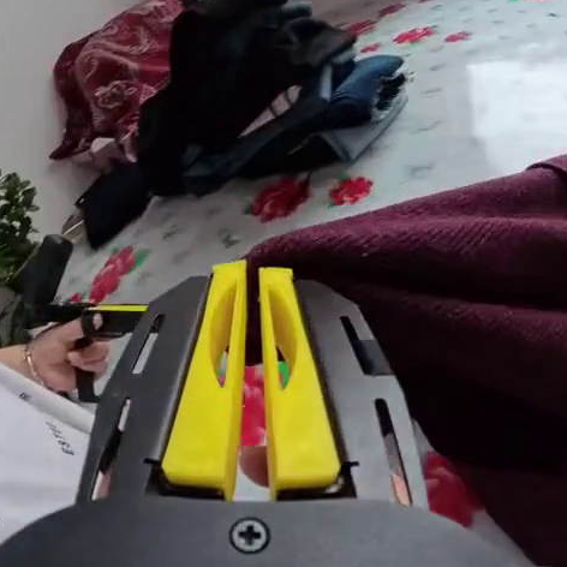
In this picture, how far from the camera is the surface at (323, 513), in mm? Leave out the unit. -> 49
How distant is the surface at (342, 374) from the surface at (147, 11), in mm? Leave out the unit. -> 1802
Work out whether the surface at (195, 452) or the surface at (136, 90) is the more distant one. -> surface at (136, 90)
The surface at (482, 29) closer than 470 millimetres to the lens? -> No.
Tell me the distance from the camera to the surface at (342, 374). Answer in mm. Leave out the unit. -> 80
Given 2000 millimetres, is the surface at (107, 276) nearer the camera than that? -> Yes.
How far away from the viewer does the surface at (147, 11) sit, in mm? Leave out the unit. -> 1184
